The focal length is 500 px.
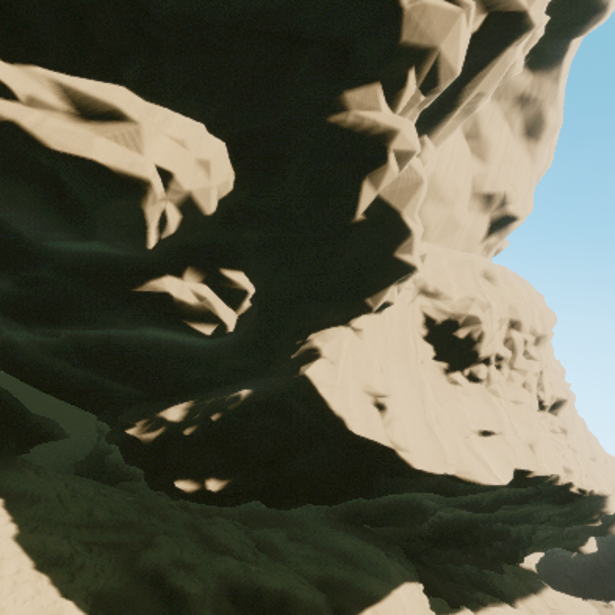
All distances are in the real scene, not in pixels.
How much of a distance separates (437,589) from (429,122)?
2337 centimetres

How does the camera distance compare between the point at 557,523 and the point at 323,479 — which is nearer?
the point at 323,479

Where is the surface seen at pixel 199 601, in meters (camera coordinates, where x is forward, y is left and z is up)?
(13.47, 2.70, -7.39)

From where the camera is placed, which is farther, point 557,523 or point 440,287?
point 557,523

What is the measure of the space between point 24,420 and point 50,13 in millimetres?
13621

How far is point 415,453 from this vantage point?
42.7 ft

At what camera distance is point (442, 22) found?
13.6m

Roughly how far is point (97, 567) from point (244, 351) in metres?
7.62

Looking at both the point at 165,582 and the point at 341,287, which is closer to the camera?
the point at 165,582

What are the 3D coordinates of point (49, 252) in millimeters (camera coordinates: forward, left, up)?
(13351, 6759, 1490)

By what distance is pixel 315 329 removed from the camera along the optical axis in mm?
17698

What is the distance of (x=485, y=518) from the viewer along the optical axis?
83.3ft

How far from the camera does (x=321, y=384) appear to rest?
14.2 meters

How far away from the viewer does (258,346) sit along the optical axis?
18694 millimetres

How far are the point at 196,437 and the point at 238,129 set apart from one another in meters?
8.82

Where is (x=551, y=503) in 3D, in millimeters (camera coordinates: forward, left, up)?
(21213, -10208, -8059)

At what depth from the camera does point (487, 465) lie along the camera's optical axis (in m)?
13.6

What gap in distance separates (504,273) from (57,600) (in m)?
20.2

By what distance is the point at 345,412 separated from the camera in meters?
13.5

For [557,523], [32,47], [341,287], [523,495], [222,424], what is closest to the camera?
[32,47]

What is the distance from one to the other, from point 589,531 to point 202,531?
27479mm

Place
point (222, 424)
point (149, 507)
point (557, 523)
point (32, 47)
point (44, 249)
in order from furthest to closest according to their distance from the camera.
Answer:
1. point (557, 523)
2. point (149, 507)
3. point (222, 424)
4. point (44, 249)
5. point (32, 47)

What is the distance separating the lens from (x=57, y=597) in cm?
1196
